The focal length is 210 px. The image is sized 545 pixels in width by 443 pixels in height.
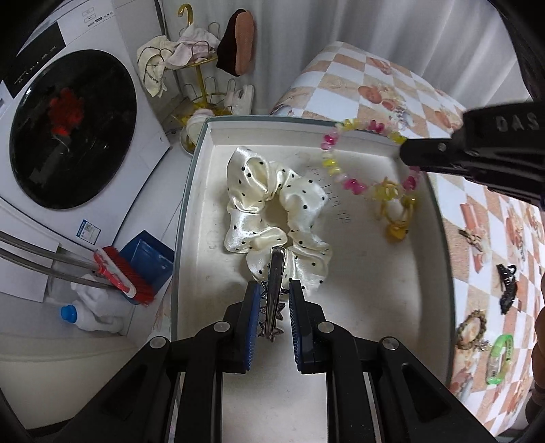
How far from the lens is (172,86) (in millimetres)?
868

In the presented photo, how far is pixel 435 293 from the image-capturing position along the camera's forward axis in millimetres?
141

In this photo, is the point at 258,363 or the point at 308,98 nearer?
the point at 258,363

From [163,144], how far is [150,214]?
331 millimetres

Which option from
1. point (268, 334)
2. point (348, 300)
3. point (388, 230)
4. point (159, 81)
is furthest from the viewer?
point (159, 81)

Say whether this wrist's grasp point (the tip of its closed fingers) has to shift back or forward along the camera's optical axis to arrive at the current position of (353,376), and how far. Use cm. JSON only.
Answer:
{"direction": "back", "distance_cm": 8.0}

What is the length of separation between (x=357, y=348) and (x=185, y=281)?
11.4 centimetres

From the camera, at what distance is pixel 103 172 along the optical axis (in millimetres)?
523

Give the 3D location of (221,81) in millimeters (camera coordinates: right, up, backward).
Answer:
(-249, 713, -778)

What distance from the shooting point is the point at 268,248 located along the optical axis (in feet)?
0.443

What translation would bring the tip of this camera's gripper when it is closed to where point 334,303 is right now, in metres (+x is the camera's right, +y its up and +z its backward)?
(0.045, -0.018, -0.018)

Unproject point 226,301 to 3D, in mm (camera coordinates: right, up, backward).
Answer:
(-35, -50, -146)

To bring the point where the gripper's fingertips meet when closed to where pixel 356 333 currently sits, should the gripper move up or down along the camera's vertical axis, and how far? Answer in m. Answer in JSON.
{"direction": "down", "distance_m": 0.043}

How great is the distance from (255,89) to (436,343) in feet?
3.245

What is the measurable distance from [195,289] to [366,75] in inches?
16.78

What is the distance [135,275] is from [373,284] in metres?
0.718

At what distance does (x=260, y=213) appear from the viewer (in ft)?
0.469

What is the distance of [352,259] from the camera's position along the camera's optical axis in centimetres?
16.0

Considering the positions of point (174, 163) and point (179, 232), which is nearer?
point (179, 232)

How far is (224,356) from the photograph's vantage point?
6.4 cm

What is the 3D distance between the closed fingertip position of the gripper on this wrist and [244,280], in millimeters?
31

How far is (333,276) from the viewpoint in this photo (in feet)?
0.508

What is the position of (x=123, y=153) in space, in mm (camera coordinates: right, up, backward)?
(-556, 292, -584)

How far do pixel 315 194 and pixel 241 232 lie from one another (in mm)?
54

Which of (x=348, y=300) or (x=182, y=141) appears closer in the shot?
(x=348, y=300)

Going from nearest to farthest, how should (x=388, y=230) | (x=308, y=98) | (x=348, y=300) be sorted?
(x=348, y=300) → (x=388, y=230) → (x=308, y=98)

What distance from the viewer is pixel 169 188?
81.9 centimetres
